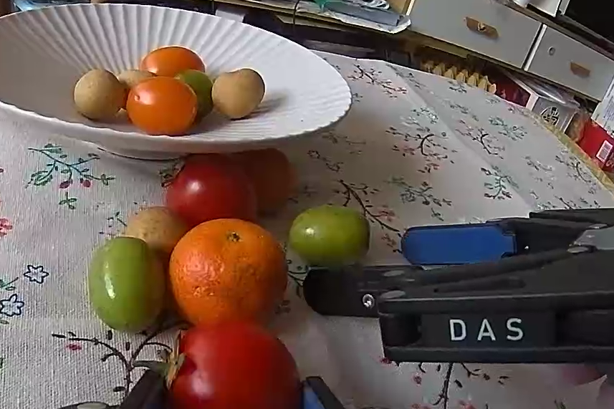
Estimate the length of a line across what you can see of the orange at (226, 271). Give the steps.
Actual span: about 4.0 cm
Edges: (168, 273), (285, 271)
Span in the image = sqrt((285 - 168)^2 + (273 - 271)^2) = 117 px
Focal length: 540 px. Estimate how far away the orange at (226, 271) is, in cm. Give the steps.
Distance = focal length * actual span / span in the image = 540 * 4.0 / 117 = 18.5 cm
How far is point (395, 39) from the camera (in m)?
1.247
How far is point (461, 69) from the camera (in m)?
1.404
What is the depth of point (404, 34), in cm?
121.7
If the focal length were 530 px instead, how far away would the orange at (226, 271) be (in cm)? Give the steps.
Distance = focal length * actual span / span in the image = 530 * 4.0 / 117 = 18.1 cm
